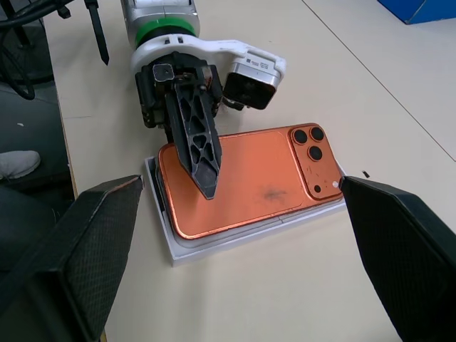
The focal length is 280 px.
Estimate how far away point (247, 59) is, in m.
0.217
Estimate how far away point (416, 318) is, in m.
0.063
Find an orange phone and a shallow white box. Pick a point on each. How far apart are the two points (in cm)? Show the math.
Orange phone: at (279, 171), depth ≈ 24.4 cm
Shallow white box: at (184, 251), depth ≈ 21.5 cm
Gap across the image ≈ 10.0 cm
Depth gap = 24.4 - 21.5 = 2.9 cm
Straight-line distance = √(gap across the image² + depth gap²) = √(10.0² + 2.9²) = 10.4 cm
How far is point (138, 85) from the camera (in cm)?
20.0
